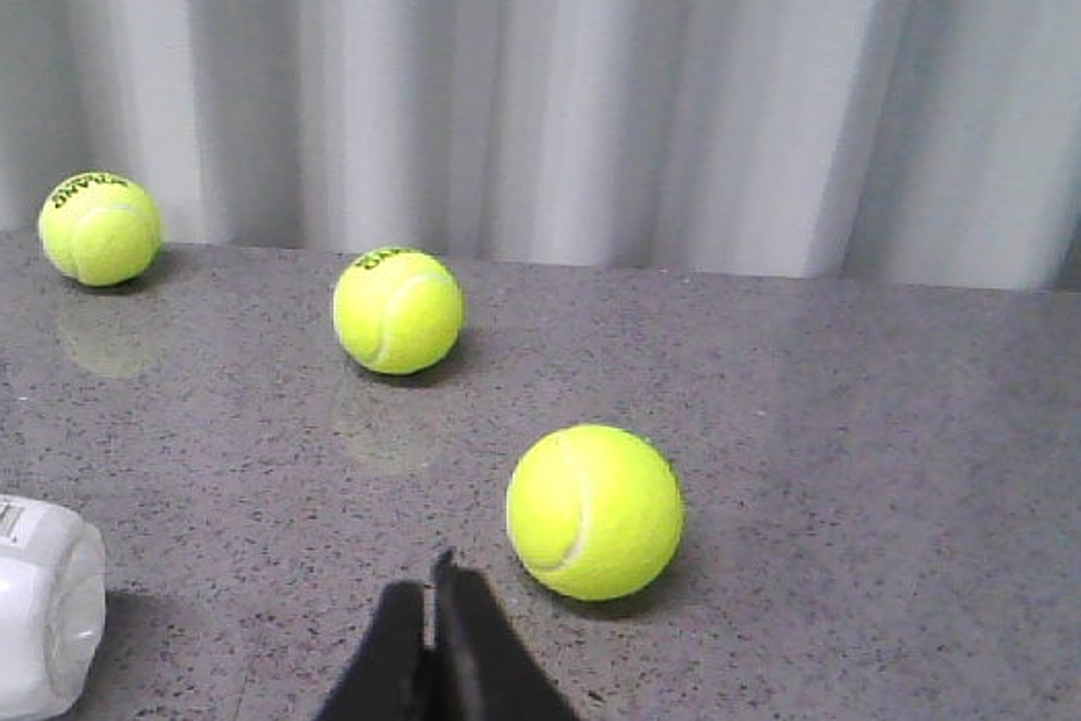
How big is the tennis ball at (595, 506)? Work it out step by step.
Actual size: about 6.5 cm
Opposite edges: (595, 425), (595, 600)
Size in the image = 600 - 425 = 175 px
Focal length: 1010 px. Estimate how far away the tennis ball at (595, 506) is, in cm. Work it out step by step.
Depth = focal length * actual size / size in the image = 1010 * 6.5 / 175 = 37.5 cm
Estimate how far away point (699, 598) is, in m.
0.401
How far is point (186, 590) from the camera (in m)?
0.397
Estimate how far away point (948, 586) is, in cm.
41.2
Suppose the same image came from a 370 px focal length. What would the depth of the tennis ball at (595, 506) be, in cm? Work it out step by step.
Depth = focal length * actual size / size in the image = 370 * 6.5 / 175 = 13.7 cm
